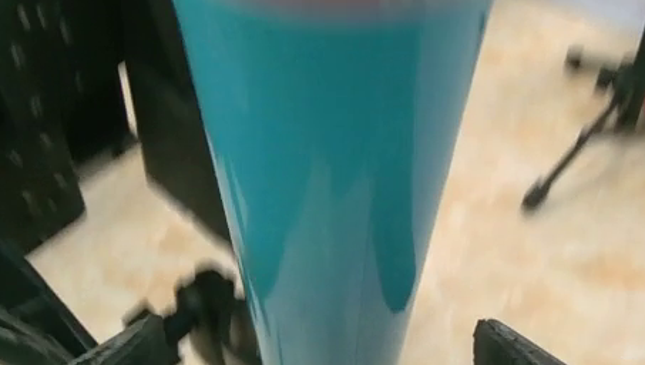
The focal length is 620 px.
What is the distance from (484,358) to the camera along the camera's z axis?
13.1 cm

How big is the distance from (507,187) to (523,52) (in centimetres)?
18.8

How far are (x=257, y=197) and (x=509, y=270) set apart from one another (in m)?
0.348

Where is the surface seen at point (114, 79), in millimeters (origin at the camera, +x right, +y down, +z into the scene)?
(-63, -31, 192)

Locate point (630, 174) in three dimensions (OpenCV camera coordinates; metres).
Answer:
(0.234, -0.006, 0.465)

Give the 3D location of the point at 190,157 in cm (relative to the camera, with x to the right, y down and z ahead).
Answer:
(-4.0, -0.7, 18.9)

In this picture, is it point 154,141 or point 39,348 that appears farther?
point 154,141

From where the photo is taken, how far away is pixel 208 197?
0.640 ft

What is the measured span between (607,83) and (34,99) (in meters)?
0.412

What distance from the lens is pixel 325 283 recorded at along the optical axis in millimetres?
110

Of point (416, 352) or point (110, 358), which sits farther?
point (416, 352)

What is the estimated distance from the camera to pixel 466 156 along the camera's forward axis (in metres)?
0.503

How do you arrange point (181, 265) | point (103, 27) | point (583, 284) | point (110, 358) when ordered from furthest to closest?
point (181, 265) → point (583, 284) → point (103, 27) → point (110, 358)

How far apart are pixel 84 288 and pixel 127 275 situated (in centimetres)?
3.2

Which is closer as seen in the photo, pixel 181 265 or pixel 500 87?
pixel 181 265

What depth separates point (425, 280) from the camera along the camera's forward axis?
0.417 m

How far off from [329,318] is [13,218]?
11.9 cm

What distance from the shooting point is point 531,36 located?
2.023 ft

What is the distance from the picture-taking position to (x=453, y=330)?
1.264 feet

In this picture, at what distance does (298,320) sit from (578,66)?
517mm

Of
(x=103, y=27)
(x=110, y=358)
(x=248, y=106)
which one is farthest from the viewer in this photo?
(x=103, y=27)

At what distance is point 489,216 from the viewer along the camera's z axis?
1.484 feet

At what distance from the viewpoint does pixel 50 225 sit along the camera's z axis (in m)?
0.202
